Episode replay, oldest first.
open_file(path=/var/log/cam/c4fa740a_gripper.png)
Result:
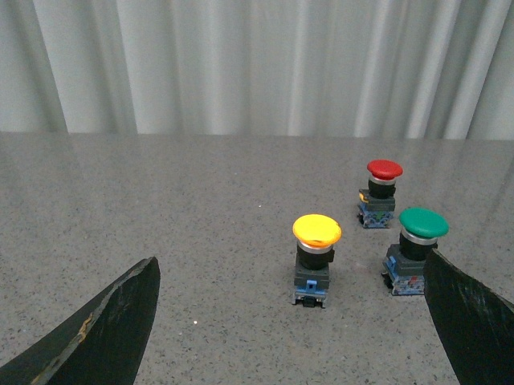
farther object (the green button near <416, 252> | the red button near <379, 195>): the red button
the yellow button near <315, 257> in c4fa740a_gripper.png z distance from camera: 10.3 inches
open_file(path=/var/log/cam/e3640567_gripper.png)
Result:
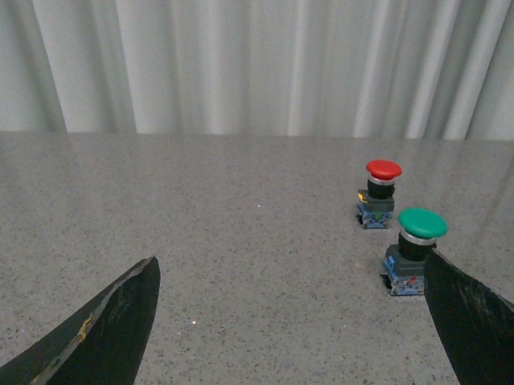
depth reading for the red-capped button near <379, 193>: 14.4 inches
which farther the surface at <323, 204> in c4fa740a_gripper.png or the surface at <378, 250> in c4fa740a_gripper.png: the surface at <323, 204> in c4fa740a_gripper.png
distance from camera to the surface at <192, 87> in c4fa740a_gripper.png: 25.4 inches
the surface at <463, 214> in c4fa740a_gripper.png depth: 16.6 inches
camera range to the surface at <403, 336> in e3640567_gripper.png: 10.1 inches
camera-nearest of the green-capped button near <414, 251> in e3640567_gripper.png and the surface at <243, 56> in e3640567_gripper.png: the green-capped button near <414, 251> in e3640567_gripper.png
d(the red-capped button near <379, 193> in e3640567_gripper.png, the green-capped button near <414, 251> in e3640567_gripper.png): 4.2 inches
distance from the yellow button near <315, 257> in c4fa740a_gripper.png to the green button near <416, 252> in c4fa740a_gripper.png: 3.6 inches
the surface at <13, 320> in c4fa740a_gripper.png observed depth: 10.5 inches
